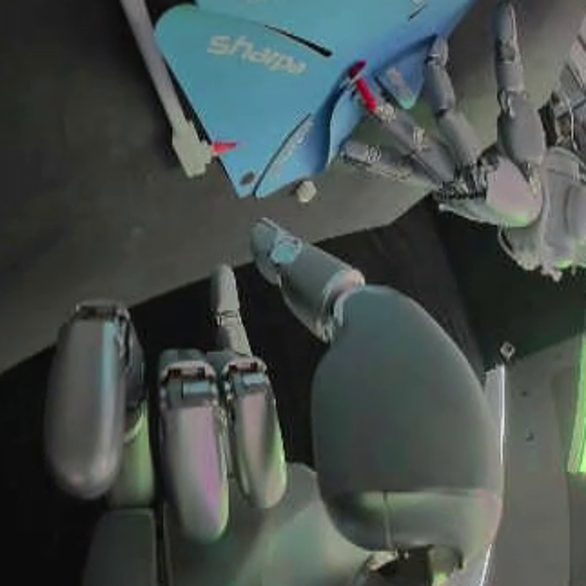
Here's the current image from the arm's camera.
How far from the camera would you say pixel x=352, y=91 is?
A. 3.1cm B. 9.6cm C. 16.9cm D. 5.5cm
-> C
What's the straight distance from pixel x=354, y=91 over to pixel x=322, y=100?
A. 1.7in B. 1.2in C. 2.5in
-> B
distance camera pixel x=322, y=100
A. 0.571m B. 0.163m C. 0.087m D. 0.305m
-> B
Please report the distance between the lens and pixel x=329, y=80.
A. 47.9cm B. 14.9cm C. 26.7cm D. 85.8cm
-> B
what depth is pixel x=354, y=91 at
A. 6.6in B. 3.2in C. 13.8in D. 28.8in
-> A
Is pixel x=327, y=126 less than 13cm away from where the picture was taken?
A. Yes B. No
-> B
